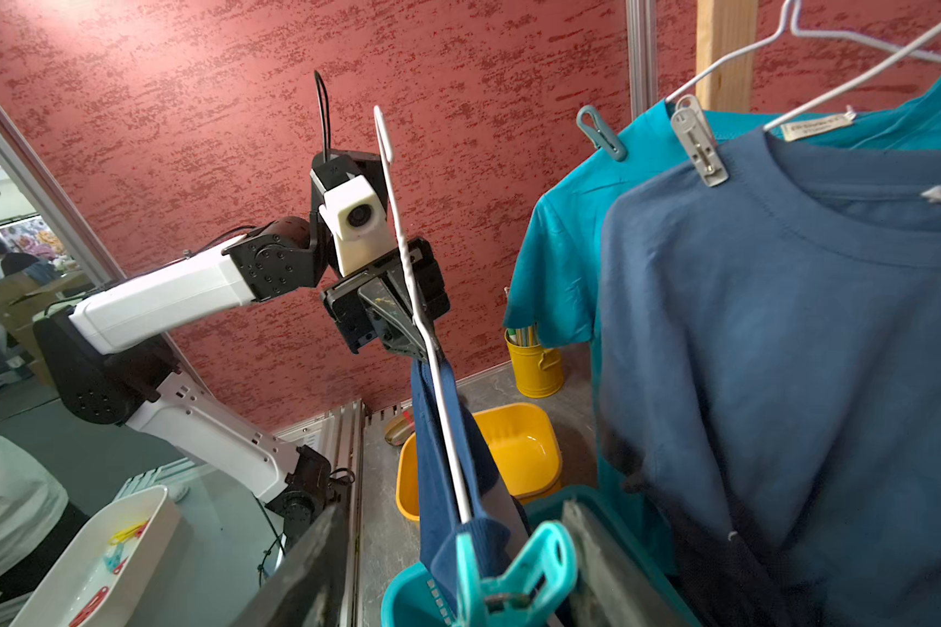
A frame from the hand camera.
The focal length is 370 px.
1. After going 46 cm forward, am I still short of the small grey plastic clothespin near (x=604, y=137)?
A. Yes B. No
B
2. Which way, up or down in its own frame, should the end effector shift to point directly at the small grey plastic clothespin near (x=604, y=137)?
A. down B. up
B
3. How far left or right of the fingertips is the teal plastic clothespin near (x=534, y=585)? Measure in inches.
right by 0.7 in
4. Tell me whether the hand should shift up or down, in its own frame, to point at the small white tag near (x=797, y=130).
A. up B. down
A
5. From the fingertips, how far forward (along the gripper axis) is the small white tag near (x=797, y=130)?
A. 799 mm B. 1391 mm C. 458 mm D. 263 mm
D
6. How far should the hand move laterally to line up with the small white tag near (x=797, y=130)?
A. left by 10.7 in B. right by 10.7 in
B
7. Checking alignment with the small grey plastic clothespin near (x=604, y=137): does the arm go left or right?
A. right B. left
A
